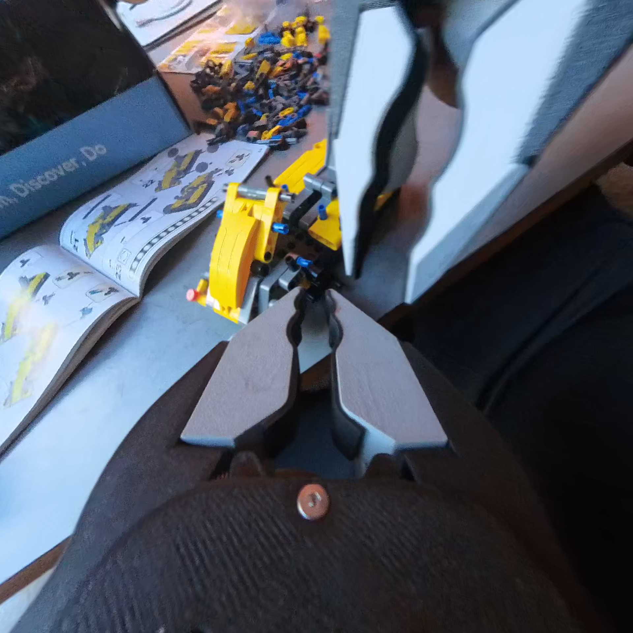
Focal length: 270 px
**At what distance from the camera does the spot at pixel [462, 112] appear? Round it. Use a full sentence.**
The distance from the camera to the spot at pixel [462, 112] is 9 cm.

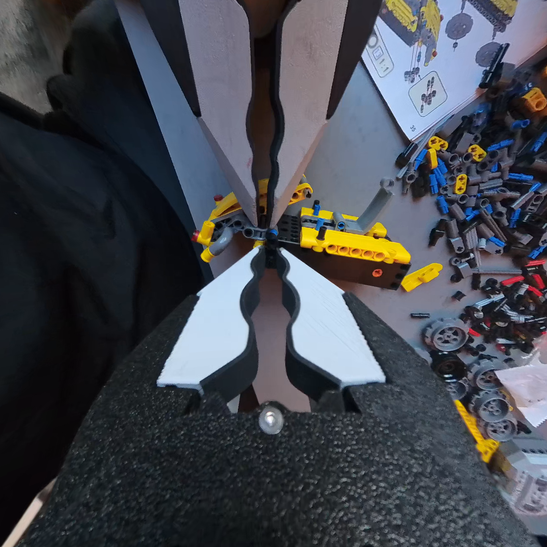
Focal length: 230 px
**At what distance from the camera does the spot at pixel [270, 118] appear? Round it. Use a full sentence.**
The distance from the camera to the spot at pixel [270, 118] is 19 cm.

